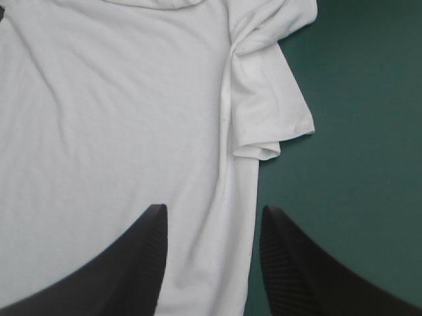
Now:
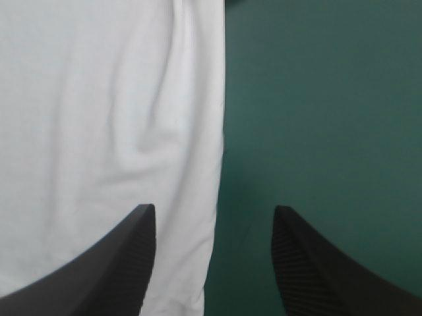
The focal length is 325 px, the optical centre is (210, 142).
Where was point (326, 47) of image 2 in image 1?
[340, 213]
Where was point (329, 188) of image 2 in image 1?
out of view
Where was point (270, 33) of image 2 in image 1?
[294, 196]
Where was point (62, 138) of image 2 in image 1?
hidden
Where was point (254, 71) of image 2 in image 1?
hidden
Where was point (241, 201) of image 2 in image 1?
out of view
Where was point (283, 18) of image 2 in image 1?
[305, 185]
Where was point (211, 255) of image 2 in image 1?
out of view
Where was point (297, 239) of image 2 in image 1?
on the gripper
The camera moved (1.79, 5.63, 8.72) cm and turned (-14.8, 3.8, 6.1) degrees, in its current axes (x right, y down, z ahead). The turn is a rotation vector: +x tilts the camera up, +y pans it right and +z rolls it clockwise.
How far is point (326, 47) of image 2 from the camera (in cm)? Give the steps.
Match in image 1: (340, 213)
Lens distortion: small
Without the rotation = (340, 213) rotated by (14.8, -3.8, -6.1) degrees = (316, 115)
Shift in y = 115 − 47 = 68 px
Pixels from centre = 115 − 142 = -27 px
Depth = (focal length × move down − pixels from centre × move ahead) ÷ shift = (325 × 5.63 − (-27) × 8.72) ÷ 68 = (1829.75 − (-235.44)) ÷ 68 = 2065.19 ÷ 68 = 30.4 cm
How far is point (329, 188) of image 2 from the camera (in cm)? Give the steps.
Match in image 1: out of view, so can't triangulate
Estimated depth ≈ 29.0 cm
